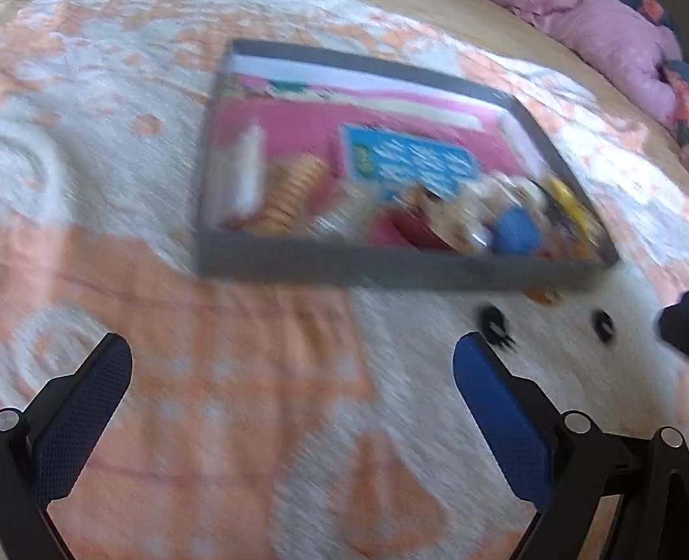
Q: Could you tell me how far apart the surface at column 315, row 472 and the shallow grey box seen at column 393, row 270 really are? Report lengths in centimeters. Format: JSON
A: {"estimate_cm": 10.8}
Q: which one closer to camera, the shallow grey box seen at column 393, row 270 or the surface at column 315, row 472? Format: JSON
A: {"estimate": "surface at column 315, row 472"}
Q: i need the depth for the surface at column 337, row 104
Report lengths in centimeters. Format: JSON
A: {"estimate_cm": 32.0}
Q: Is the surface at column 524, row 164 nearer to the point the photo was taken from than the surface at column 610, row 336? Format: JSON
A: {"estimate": false}
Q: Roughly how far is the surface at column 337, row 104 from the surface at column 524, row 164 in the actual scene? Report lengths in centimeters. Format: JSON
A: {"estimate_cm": 19.6}
